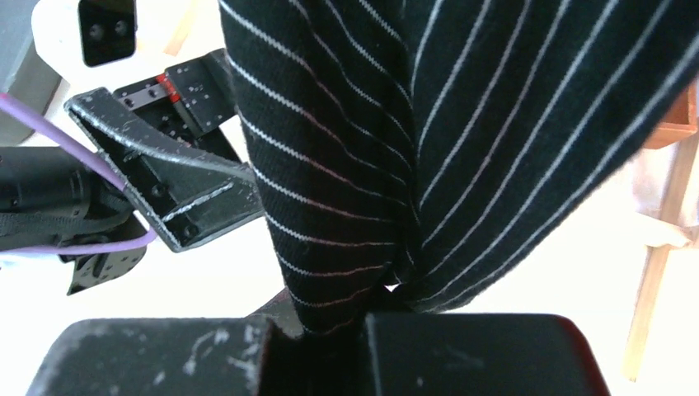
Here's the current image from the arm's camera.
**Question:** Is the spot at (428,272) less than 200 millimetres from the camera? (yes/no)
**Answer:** yes

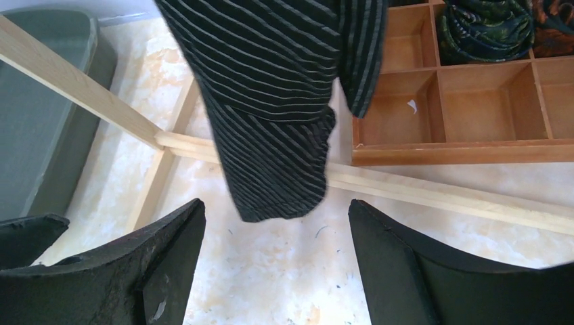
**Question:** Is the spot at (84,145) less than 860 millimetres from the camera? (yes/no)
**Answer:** yes

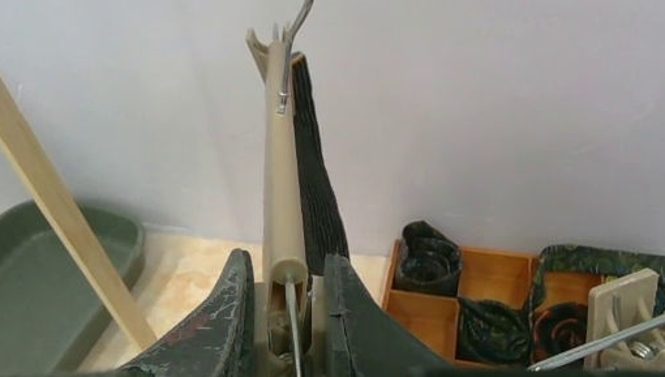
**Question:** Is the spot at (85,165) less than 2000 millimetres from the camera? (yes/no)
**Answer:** yes

